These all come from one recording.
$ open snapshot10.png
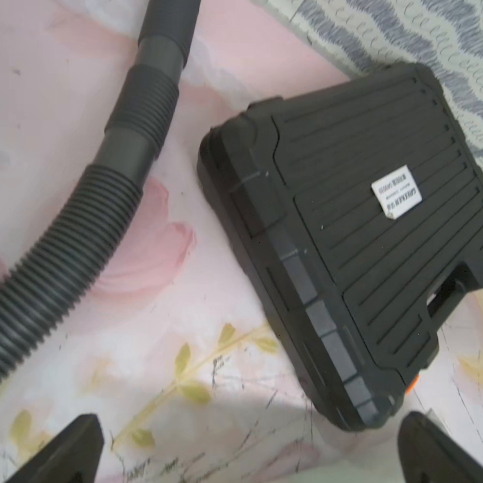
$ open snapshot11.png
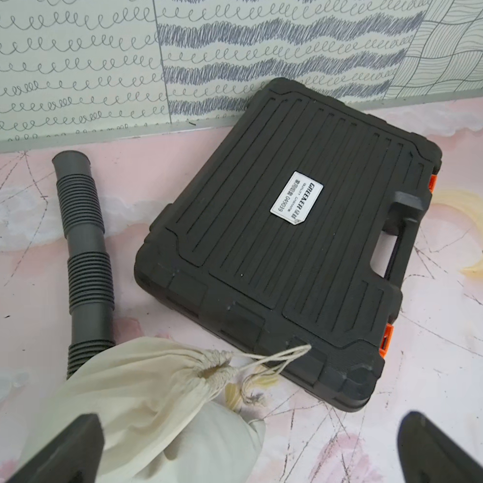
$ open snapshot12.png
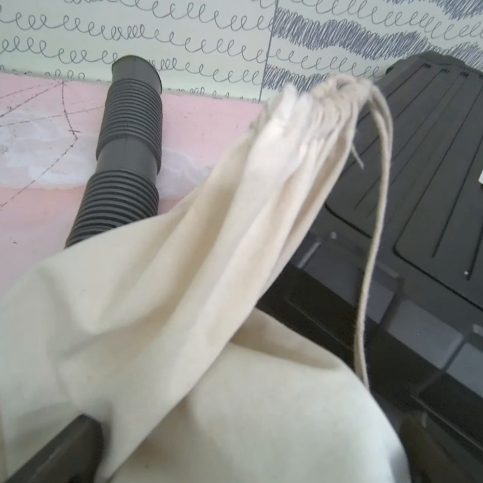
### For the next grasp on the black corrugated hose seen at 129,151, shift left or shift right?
left

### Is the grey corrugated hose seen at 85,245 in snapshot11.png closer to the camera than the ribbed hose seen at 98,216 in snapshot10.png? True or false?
False

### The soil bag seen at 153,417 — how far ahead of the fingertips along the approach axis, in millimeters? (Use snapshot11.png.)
80

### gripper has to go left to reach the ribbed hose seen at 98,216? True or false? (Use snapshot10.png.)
True

